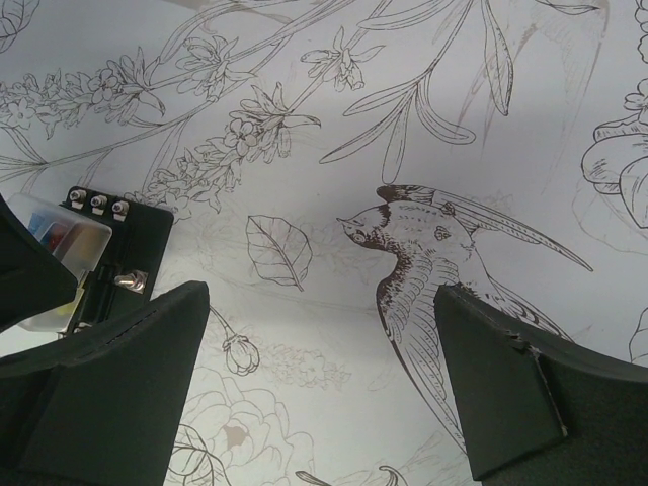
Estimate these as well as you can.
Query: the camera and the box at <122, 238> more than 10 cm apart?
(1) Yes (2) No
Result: (1) Yes
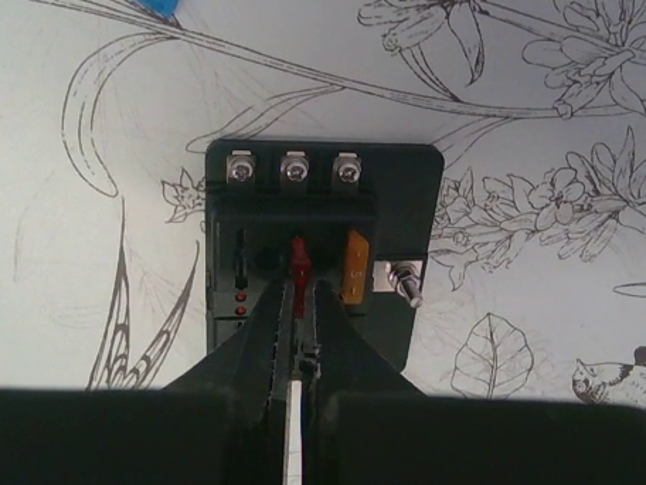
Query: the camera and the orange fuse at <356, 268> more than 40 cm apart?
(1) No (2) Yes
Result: (1) No
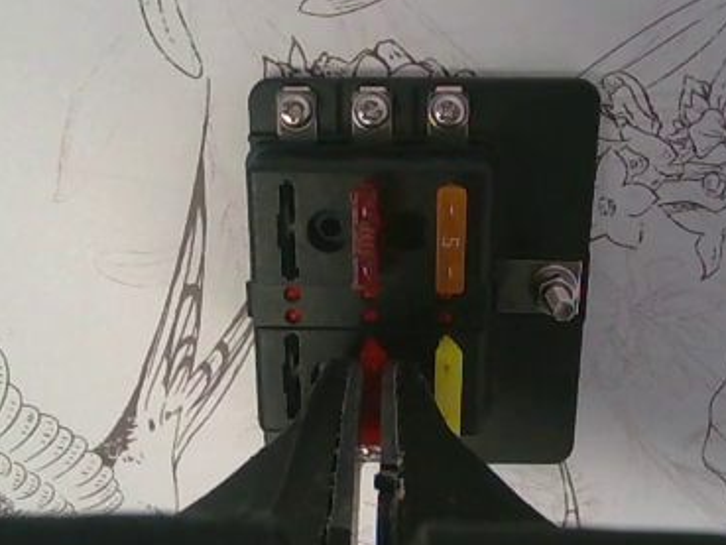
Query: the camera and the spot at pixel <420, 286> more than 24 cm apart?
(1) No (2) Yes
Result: (1) No
